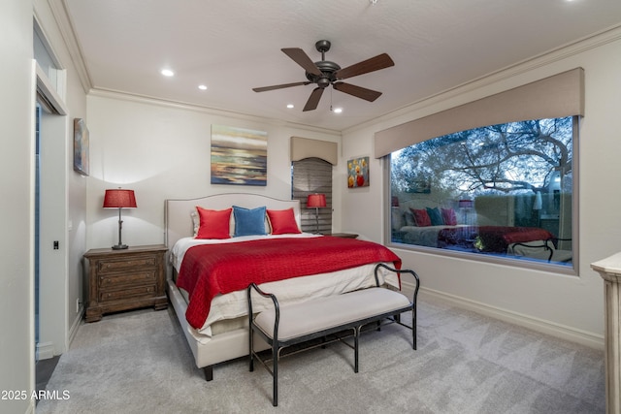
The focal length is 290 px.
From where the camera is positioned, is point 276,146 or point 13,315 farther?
point 276,146

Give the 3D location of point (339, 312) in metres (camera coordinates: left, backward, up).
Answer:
(-0.21, -2.18, -0.79)

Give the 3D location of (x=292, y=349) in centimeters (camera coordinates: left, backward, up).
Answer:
(16, -256, -126)

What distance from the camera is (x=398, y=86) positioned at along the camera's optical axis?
371cm

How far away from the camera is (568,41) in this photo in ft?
8.86

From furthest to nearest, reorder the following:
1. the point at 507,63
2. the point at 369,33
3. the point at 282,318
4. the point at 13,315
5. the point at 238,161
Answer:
the point at 238,161
the point at 507,63
the point at 369,33
the point at 282,318
the point at 13,315

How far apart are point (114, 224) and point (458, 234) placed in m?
4.60

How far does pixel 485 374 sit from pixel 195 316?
220 cm

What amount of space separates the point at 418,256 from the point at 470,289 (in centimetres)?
83

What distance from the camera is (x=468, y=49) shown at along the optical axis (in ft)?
9.39

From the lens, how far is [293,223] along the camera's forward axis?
14.7 feet

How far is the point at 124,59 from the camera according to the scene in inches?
119

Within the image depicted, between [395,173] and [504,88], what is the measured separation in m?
1.90

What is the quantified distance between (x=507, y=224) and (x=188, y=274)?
3530mm

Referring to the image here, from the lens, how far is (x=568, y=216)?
2900 mm

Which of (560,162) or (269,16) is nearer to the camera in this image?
(269,16)

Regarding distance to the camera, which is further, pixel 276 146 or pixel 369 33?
pixel 276 146

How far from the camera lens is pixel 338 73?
8.39 ft

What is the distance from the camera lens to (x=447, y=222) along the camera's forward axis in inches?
161

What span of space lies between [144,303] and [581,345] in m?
4.53

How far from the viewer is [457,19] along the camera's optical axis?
7.91 ft

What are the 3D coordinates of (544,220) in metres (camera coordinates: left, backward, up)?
(-2.48, -3.08, -0.14)

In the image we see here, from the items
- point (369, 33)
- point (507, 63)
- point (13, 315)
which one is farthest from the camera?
point (507, 63)
